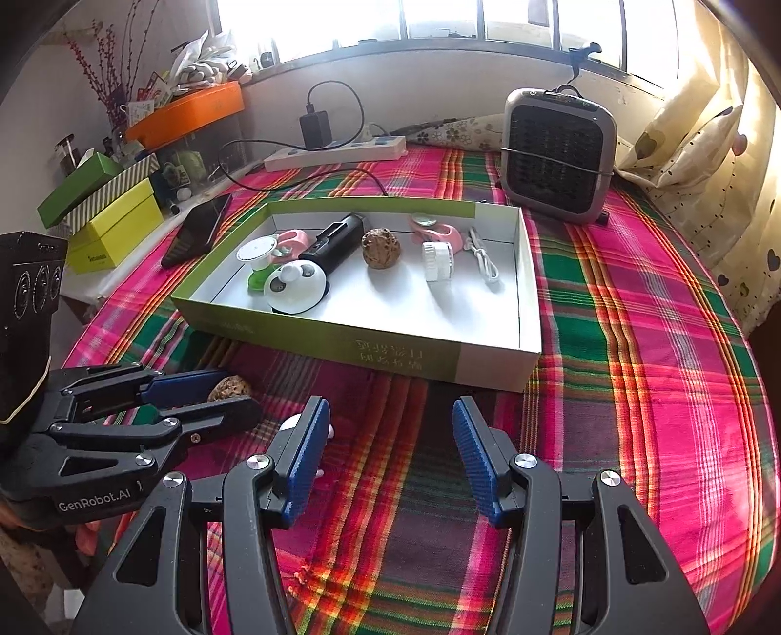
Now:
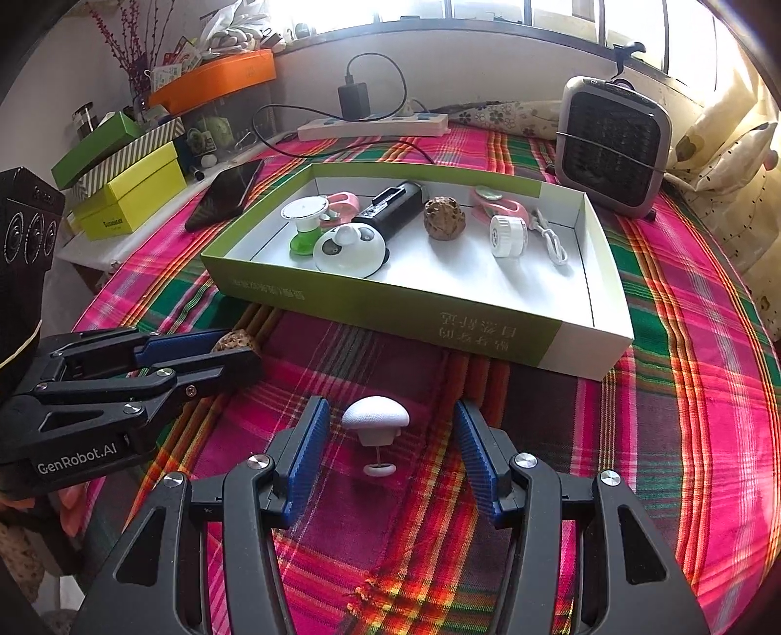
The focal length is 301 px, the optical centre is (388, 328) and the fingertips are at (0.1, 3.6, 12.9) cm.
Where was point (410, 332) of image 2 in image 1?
[339, 358]
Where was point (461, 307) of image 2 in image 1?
[371, 336]
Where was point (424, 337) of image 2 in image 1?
[352, 361]
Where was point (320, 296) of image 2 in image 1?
[266, 330]
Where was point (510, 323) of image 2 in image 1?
[416, 346]
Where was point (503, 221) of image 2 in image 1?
[429, 248]
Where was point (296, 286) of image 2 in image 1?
[247, 322]
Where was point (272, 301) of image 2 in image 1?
[230, 334]
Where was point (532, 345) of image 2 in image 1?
[443, 364]
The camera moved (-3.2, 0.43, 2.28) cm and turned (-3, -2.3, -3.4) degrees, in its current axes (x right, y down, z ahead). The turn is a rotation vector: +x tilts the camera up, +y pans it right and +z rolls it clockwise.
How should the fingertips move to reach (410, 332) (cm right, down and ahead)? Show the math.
In image 1: (339, 358)
Lens distortion: small
With the camera's turn undone = (339, 358) rotated by (3, 2.3, 3.4) degrees = (350, 339)
Parallax in x = 350 - 410 = -60 px
Pixels from centre = 350 - 388 = -38 px
Depth = (focal length * move right - pixels from centre * move ahead) / parallax = (301 * (-3.2) - (-38) * 2.28) / (-60) = (-963.2 - (-86.64)) / (-60) = -876.56 / (-60) = 14.6 cm
Right of the camera = (x - centre x) * depth / focal length = (410 - 388) * 14.6 / 301 = 1.1 cm
Down from the camera = (y - centre y) * depth / focal length = (332 - 328) * 14.6 / 301 = 0.2 cm
Offset = (right, down, depth) - fingertips = (1.1, 0.2, 14.6) - (0.1, 3.6, 12.9) = (1.0, -3.4, 1.7) cm
Between the fingers? no
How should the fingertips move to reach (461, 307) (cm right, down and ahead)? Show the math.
In image 1: (371, 336)
Lens distortion: small
With the camera's turn undone = (371, 336) rotated by (3, 2.3, 3.4) degrees = (383, 320)
Parallax in x = 383 - 461 = -78 px
Pixels from centre = 383 - 388 = -5 px
Depth = (focal length * move right - pixels from centre * move ahead) / parallax = (301 * (-3.2) - (-5) * 2.28) / (-78) = (-963.2 - (-11.4)) / (-78) = -951.8 / (-78) = 12.2 cm
Right of the camera = (x - centre x) * depth / focal length = (461 - 388) * 12.2 / 301 = 3.0 cm
Down from the camera = (y - centre y) * depth / focal length = (307 - 328) * 12.2 / 301 = -0.9 cm
Offset = (right, down, depth) - fingertips = (3.0, -0.9, 12.2) - (0.1, 3.6, 12.9) = (2.9, -4.5, -0.7) cm
Between the fingers? no
